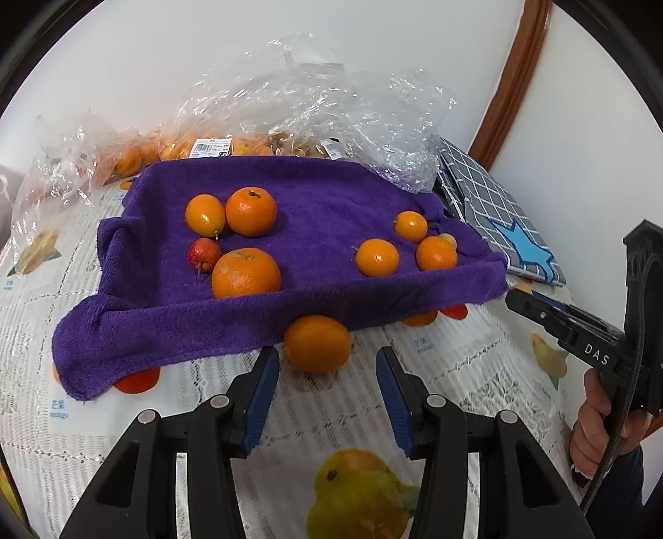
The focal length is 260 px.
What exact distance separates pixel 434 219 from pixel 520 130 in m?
0.518

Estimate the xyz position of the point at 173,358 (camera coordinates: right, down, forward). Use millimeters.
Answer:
(-83, 38, 116)

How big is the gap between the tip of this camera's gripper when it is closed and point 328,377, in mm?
19

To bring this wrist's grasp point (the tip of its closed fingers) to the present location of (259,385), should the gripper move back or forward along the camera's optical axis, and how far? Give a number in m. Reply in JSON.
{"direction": "back", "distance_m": 0.045}

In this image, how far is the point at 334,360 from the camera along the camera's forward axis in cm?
12.7

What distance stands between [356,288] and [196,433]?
0.354ft

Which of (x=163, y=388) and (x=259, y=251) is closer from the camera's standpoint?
(x=163, y=388)

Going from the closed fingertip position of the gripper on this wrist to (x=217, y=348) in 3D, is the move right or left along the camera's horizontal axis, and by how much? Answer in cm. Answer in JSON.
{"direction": "left", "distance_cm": 6.0}

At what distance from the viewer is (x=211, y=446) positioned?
54 millimetres

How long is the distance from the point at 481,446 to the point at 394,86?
0.348 meters

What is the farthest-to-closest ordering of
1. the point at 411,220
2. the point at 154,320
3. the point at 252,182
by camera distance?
1. the point at 252,182
2. the point at 411,220
3. the point at 154,320

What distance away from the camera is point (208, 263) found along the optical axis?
0.513ft

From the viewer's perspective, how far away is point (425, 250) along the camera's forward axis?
0.213m

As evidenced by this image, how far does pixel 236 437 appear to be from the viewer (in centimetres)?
6.4

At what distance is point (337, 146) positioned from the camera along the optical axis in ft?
1.051

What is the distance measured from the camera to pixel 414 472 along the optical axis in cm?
10.6

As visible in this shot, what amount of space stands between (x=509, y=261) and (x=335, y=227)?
22.9 cm

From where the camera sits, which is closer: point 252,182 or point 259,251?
point 259,251

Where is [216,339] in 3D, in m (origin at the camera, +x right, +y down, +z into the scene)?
(-0.058, 0.027, 0.121)

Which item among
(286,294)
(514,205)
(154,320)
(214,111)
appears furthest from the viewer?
(514,205)

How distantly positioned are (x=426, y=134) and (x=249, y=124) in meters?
0.260

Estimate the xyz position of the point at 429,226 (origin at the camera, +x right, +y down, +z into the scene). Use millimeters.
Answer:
(119, -72, 277)

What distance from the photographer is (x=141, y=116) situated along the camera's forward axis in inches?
10.08

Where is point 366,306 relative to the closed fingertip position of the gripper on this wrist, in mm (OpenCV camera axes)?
(23, -24, 23)

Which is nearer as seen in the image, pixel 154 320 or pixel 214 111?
pixel 154 320

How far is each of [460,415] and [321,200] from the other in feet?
0.829

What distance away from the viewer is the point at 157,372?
0.366ft
